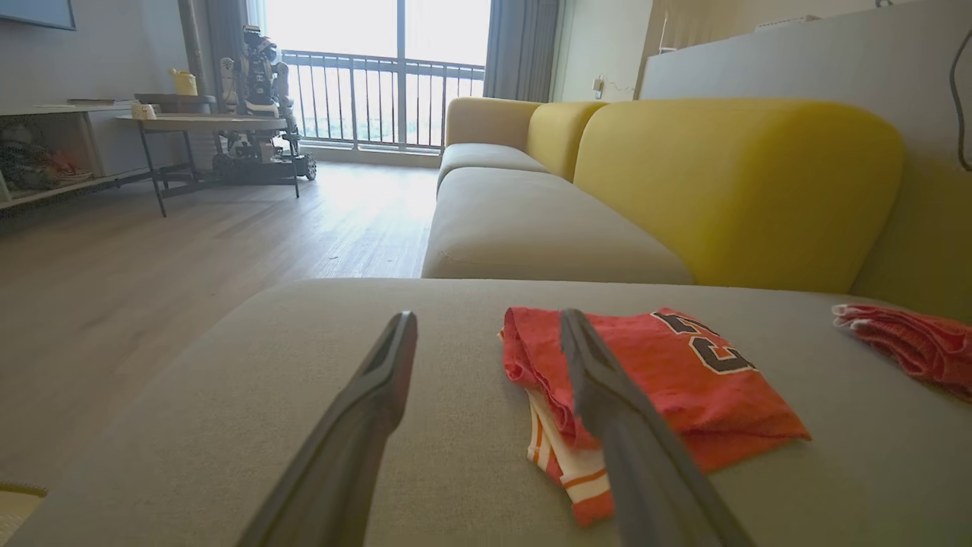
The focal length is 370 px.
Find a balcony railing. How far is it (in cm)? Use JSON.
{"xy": [369, 99], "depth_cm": 372.0}
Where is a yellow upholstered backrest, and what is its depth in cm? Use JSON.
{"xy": [754, 179], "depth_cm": 70.2}
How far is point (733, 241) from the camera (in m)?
0.748
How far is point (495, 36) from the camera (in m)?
3.411
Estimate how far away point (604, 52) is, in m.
2.195
